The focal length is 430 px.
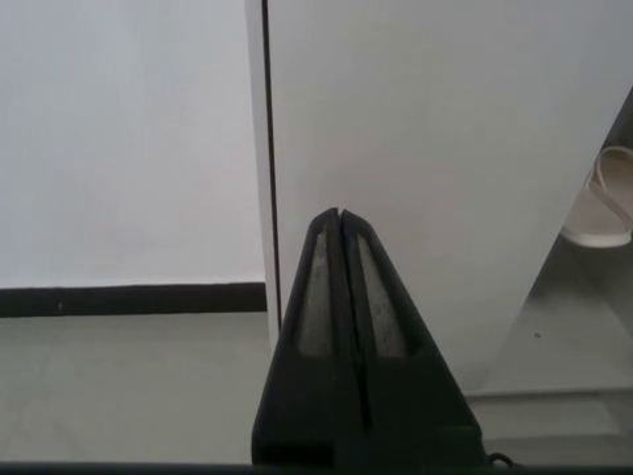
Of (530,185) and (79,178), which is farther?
(79,178)

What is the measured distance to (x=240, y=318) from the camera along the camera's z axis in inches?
29.00

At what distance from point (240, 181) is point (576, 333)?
0.500 meters

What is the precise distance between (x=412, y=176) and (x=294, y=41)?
0.397ft

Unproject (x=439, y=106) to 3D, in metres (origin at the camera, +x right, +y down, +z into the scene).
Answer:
(0.076, -0.082, 0.272)

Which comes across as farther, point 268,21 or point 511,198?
point 511,198

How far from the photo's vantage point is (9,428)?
1.960 feet

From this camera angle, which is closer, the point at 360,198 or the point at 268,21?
the point at 268,21

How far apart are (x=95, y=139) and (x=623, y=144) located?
0.697 meters

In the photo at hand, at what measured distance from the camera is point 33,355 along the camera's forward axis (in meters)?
0.677

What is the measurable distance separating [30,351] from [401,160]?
27.21 inches

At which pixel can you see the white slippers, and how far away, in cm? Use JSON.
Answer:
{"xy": [629, 198], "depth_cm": 45.3}

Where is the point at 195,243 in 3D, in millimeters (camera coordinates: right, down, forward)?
(-185, 9, 658)

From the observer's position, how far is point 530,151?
302mm

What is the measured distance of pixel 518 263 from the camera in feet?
1.224

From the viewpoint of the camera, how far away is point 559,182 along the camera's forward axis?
0.322 meters

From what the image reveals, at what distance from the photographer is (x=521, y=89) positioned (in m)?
0.272

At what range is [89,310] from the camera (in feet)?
2.347
